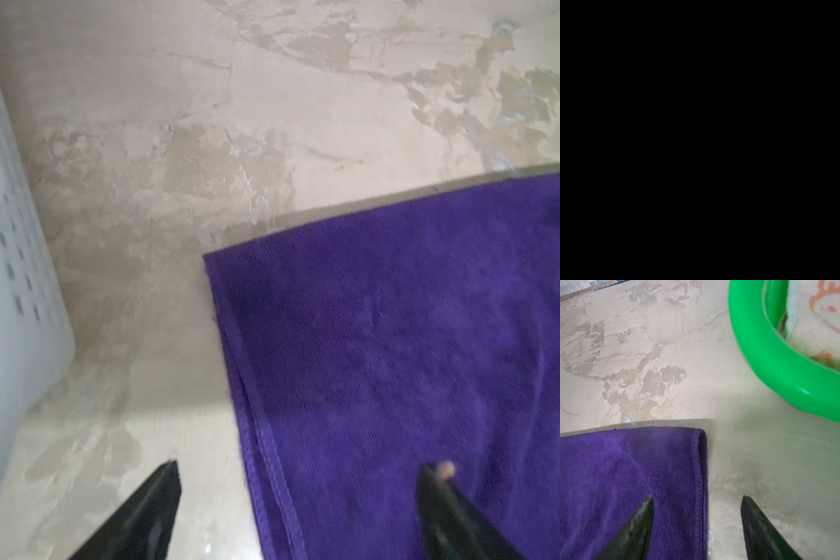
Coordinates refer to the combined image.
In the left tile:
Question: Give me the depth of the cloth at (499, 362). Use centimeters.
Answer: 16.8 cm

Question: Camera-to-spot at (187, 326) range, in centimeters?
Answer: 16.5 cm

Question: What's the as-the-crow-flies distance from the spot at (187, 326) to the cloth at (499, 362), in centimeters?
Answer: 17.0 cm

Question: Along the viewing direction, how far away is the spot at (493, 284), in centimeters?
Answer: 17.6 cm

Question: From where this photo was taken, how far away is the spot at (234, 226), in centimeters?
Answer: 17.5 cm

Question: how far between the spot at (234, 226) and the spot at (234, 203)
Use centimeters.
Answer: 1.3 cm

Question: distance from the spot at (493, 284) to the spot at (72, 133), in centimeters?
Answer: 25.0 cm

Question: Range to the spot at (72, 133), in centimeters?
Answer: 17.6 cm

